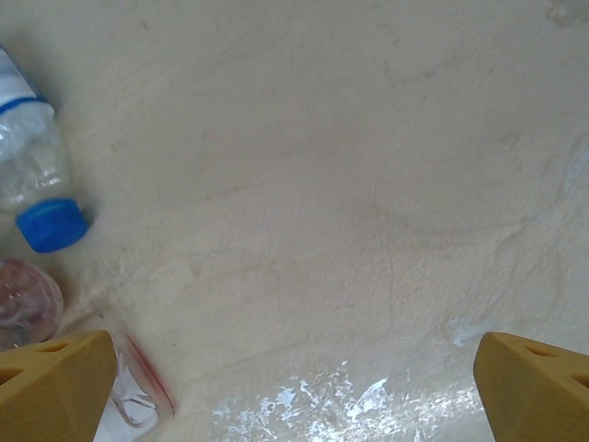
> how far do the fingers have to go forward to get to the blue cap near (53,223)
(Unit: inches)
around 4.1 inches
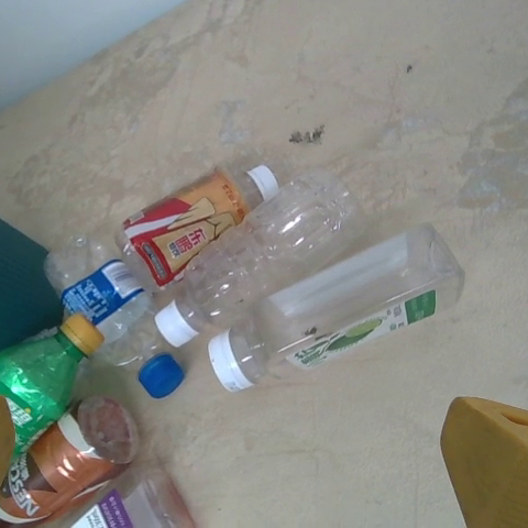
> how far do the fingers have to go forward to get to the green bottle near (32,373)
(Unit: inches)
around 6.0 inches
